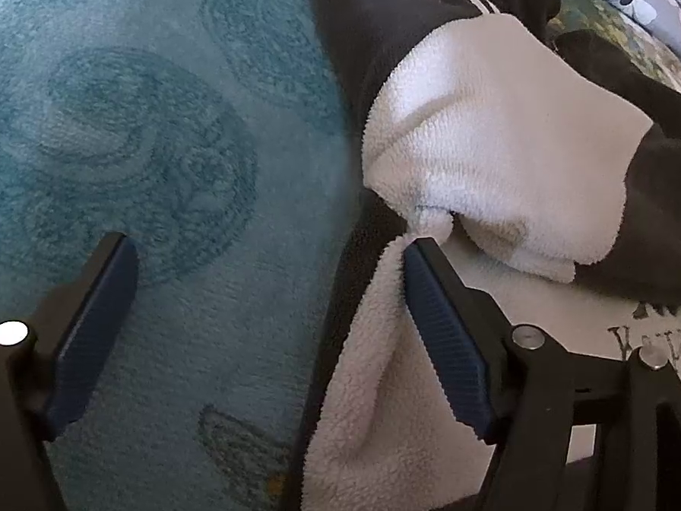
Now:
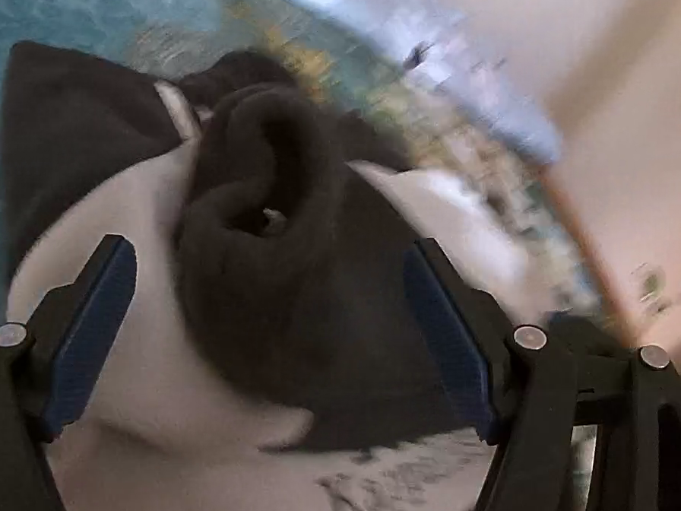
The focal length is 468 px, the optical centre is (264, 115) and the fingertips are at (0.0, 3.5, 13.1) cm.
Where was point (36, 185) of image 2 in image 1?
[374, 41]
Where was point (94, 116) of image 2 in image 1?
out of view
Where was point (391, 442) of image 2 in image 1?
[659, 306]
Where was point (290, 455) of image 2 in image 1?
[586, 289]
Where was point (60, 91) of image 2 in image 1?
out of view
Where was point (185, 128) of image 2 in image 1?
[480, 5]
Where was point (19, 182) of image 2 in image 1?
[357, 43]
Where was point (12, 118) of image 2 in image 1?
[330, 3]
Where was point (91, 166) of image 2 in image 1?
[421, 22]
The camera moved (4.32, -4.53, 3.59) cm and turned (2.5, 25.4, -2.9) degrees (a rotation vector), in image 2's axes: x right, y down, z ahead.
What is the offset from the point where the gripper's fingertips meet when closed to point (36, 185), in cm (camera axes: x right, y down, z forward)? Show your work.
In image 1: (374, 41)
Lens distortion: too large to triangulate
Estimated depth ≈ 15.1 cm
Right of the camera ≈ -8.1 cm
Down from the camera ≈ 2.5 cm
Offset = (right, down, depth) − fingertips = (-8.1, 2.5, 15.1) − (0.0, 3.5, 13.1) = (-8.1, -1.0, 2.0) cm
Would the fingertips close on that exact spot? no
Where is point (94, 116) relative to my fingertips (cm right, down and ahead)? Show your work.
In image 1: out of view, so can't triangulate
Estimated depth ≈ 18.0 cm
Right of the camera ≈ -6.9 cm
Down from the camera ≈ 0.1 cm
Offset = (right, down, depth) − fingertips = (-6.9, 0.1, 18.0) − (0.0, 3.5, 13.1) = (-6.9, -3.4, 4.9) cm
Would the fingertips close on that exact spot? no
